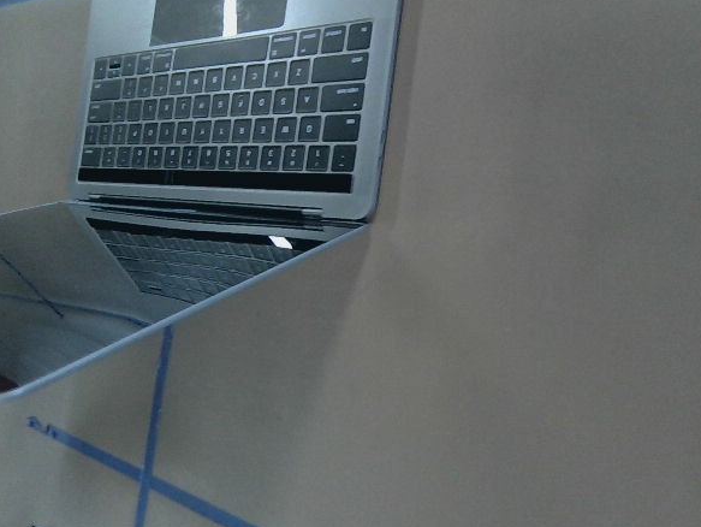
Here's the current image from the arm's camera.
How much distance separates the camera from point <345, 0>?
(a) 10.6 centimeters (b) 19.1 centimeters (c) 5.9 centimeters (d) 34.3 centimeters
(d) 34.3 centimeters
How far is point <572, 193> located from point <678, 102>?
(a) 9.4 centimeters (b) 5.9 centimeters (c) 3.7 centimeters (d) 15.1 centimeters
(b) 5.9 centimeters
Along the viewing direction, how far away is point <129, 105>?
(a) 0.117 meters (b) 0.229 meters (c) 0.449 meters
(c) 0.449 meters
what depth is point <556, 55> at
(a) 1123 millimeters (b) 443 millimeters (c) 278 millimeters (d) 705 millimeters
(c) 278 millimeters
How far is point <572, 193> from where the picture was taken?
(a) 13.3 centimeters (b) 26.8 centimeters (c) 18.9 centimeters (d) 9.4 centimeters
(b) 26.8 centimeters
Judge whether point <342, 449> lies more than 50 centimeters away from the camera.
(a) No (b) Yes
(a) No
